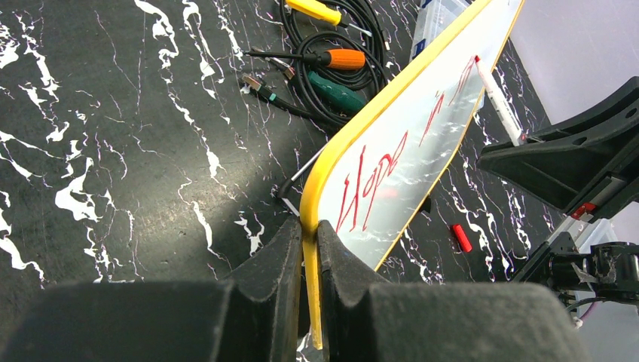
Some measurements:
**How far do I shift left or right to line up with the white marker seen at (x=496, y=96)?
[A] right: 154 mm [B] left: 154 mm**
A

**How far ahead of your fingertips is the whiteboard seen at (x=382, y=162), counting only the way the gripper faces?
[A] 286 mm [B] 78 mm [C] 41 mm [D] 149 mm**
C

**Distance the end effector must still advance to draw even with the white marker seen at (x=496, y=96)?
[A] 145 mm [B] 75 mm**
A

**Looking at this frame, should the TCP go left to align with the whiteboard seen at (x=382, y=162)?
[A] Yes [B] No**
B

